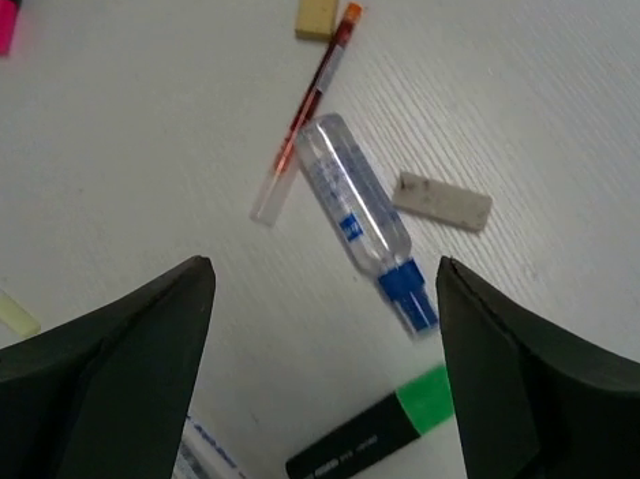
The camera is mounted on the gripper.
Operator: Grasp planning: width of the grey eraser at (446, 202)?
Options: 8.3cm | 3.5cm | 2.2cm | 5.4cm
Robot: 2.2cm
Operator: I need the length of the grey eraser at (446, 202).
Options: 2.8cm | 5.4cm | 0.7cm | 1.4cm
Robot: 5.4cm
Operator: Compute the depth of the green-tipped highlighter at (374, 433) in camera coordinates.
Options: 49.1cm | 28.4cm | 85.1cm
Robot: 28.4cm
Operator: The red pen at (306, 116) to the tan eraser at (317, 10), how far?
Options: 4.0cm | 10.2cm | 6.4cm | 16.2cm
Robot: 6.4cm
